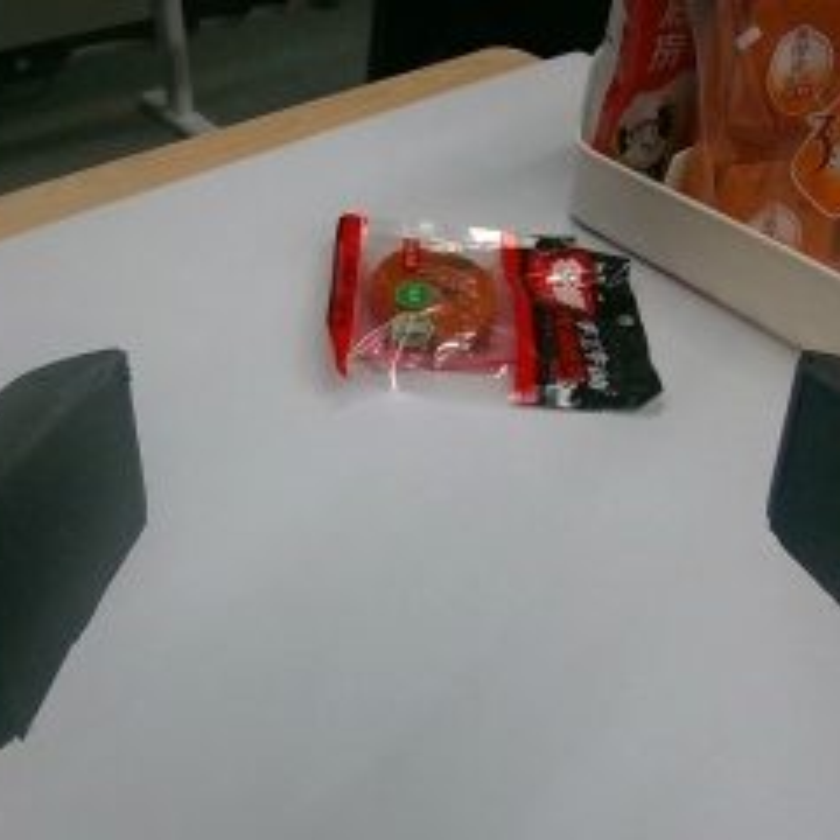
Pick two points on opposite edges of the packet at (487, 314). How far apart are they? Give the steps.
Actual size ~ 15.2 cm
Opposite edges: (329, 295), (642, 333)
Apparent size = sqrt((642 - 329)**2 + (333 - 295)**2) = 315 px
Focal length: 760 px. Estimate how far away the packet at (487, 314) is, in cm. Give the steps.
Depth = focal length * actual size / apparent size = 760 * 15.2 / 315 = 36.7 cm
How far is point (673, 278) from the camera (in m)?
0.416
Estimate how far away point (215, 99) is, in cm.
195.6
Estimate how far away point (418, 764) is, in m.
0.226
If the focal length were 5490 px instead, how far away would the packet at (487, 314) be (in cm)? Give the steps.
Depth = focal length * actual size / apparent size = 5490 * 15.2 / 315 = 264.9 cm
